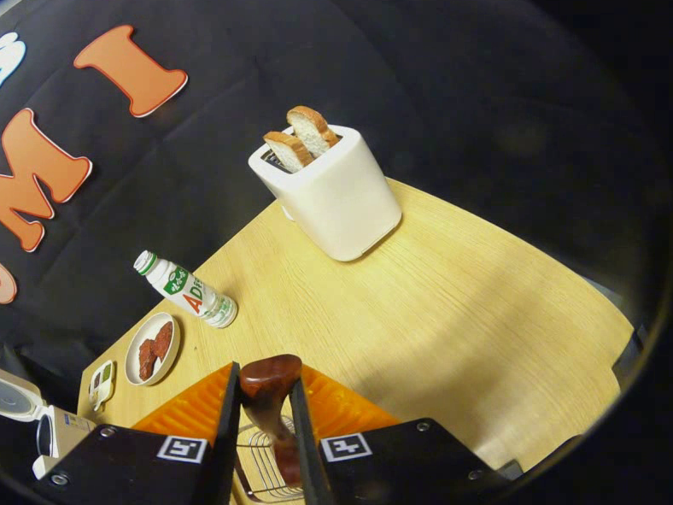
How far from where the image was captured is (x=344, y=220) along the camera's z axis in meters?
0.33

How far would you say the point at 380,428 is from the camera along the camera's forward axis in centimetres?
7.6

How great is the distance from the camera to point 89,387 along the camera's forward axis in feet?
1.58

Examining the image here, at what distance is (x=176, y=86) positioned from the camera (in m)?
0.43

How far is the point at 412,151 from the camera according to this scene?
2.552ft

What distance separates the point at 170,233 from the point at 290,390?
0.66 meters

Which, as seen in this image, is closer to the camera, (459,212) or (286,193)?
(286,193)

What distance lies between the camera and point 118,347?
56.1 cm

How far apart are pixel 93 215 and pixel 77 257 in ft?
0.52

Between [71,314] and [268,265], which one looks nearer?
[268,265]

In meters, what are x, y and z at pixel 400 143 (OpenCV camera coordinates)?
(0.212, -0.357, 0.748)

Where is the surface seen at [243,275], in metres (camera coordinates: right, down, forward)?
(-0.175, 0.051, 0.499)

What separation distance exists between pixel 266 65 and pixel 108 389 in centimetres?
100.1

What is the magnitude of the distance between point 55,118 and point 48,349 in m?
0.95

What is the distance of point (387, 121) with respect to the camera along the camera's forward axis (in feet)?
2.28

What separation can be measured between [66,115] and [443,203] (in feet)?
2.60

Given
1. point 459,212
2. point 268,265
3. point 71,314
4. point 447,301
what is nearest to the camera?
point 447,301

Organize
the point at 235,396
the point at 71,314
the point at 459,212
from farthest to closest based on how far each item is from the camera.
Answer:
the point at 71,314 > the point at 459,212 > the point at 235,396

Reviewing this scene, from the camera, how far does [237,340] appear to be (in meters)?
0.39

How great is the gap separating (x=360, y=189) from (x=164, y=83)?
0.53m

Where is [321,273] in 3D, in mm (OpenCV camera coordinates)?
(-22, 35, 407)

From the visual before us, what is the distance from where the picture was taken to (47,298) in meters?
0.47
